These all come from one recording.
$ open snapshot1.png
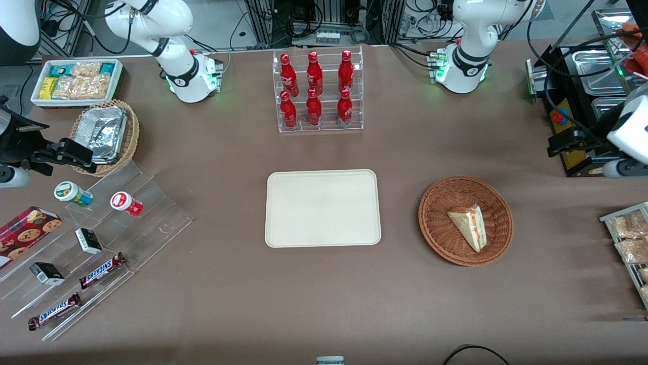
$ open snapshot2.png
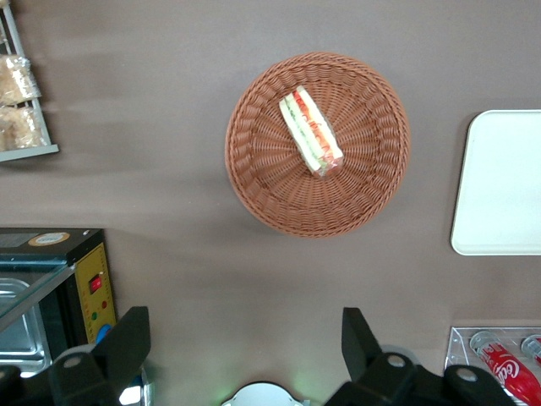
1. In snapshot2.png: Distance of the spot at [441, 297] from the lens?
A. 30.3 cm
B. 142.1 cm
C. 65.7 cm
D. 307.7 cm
C
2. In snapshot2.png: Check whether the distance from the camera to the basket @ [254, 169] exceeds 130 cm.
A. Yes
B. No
B
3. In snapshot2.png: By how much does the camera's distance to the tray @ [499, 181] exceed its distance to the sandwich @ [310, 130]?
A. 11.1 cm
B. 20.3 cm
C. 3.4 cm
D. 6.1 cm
A
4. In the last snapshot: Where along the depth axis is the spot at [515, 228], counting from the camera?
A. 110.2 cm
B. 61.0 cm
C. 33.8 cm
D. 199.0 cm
B
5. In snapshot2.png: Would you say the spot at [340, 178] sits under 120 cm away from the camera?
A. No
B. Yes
B
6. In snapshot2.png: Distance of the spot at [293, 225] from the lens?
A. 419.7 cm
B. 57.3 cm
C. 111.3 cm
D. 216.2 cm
B
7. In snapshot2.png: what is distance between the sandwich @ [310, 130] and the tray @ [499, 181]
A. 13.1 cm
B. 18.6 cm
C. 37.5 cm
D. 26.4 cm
C
